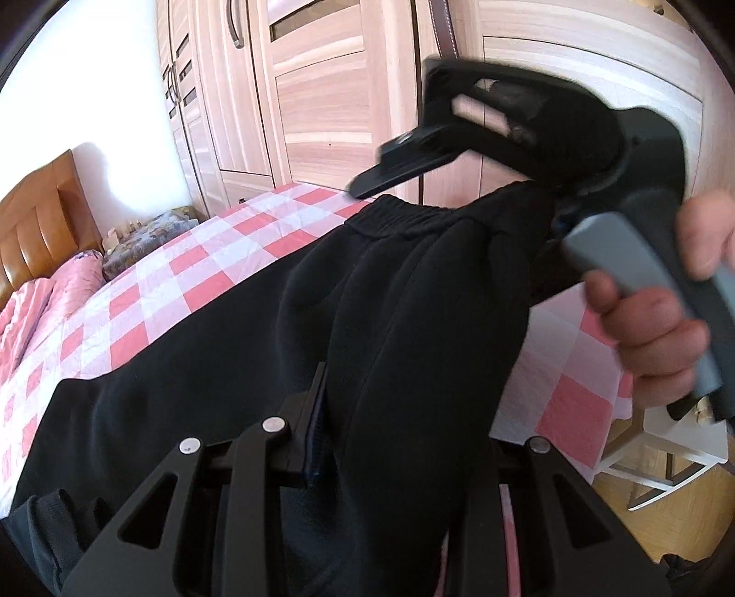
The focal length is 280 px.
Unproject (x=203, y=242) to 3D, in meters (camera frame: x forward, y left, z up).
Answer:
(0.367, 0.244, 0.089)

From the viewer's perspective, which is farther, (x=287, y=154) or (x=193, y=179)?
(x=193, y=179)

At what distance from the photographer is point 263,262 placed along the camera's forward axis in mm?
305

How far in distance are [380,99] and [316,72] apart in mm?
142

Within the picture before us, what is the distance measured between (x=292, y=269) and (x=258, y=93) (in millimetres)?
512

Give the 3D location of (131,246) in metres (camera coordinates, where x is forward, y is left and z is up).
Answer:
(1.003, 1.141, 0.266)

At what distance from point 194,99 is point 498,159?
1.12m

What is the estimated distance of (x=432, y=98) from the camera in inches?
3.44

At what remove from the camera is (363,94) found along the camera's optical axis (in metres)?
0.32

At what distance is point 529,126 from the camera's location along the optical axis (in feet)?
0.28

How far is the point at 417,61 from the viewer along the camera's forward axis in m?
0.24

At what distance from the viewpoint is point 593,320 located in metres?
0.20

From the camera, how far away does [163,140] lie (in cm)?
109.4

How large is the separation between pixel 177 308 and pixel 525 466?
0.32 meters

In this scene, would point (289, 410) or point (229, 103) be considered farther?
point (229, 103)

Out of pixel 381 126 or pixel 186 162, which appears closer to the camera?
pixel 381 126

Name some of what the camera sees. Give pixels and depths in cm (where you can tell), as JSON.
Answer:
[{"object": "elastic waistband", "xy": [413, 216]}, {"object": "white stool", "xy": [652, 459]}, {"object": "black pants", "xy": [239, 349], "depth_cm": 18.5}, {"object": "pink-and-white checked bed", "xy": [152, 294], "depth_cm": 28.3}]

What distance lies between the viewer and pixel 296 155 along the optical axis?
494mm
